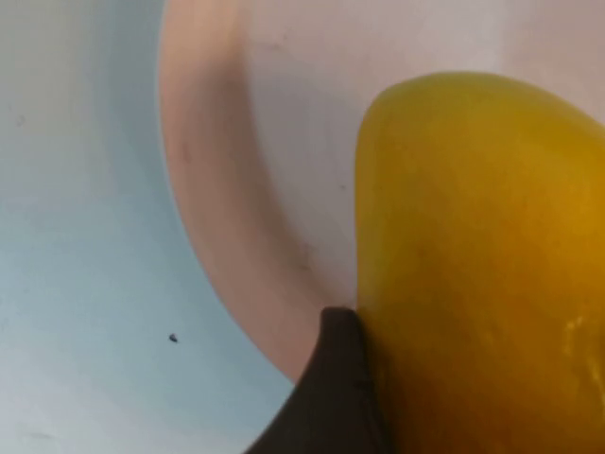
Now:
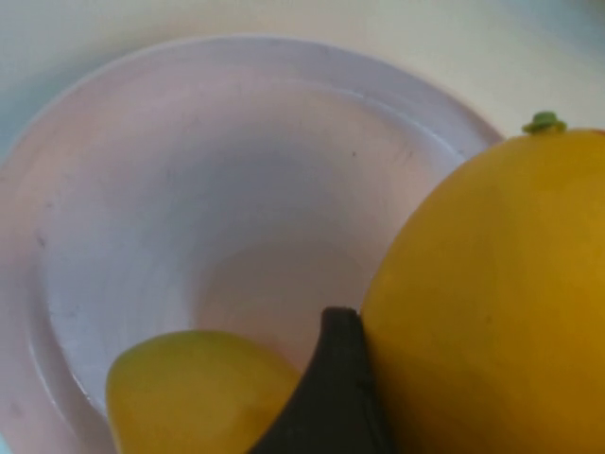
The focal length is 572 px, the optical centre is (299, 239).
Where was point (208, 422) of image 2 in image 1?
[547, 130]
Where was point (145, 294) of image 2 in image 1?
[387, 32]
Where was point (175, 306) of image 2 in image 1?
[420, 56]
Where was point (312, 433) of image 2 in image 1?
on the gripper
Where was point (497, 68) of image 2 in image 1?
out of view
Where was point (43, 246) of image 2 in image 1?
out of view
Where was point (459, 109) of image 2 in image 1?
out of view
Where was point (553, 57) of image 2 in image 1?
out of view
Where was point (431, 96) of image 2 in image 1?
out of view
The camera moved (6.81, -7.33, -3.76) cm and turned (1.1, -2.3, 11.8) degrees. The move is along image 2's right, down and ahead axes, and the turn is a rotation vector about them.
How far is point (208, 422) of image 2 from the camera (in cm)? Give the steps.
Match in image 1: (547, 130)
Lens distortion: small
Corrected for the turn = (547, 130) rotated by (-1.1, 2.3, -11.8) degrees = (546, 88)
Disparity in x = 546 - 208 = 338 px
Pixels from centre = 546 - 299 = 247 px
Depth = (focal length × move right - pixels from centre × move ahead) / disparity = (572 × 6.81 - 247 × (-3.76)) / 338 = (3895.32 - (-928.72)) / 338 = 4824.04 / 338 = 14.3 cm
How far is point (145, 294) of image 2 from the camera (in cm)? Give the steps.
Match in image 1: (387, 32)
Lens distortion: small
Corrected for the turn = (387, 32) rotated by (-1.1, 2.3, -11.8) degrees = (367, 27)
Disparity in y = 27 - 294 = -267 px
Pixels from centre = 27 - 239 = -212 px
Depth = (focal length × move down - pixels from centre × move ahead) / disparity = (572 × (-7.33) - (-212) × (-3.76)) / (-267) = (-4192.76 - 797.12) / (-267) = -4989.88 / (-267) = 18.7 cm
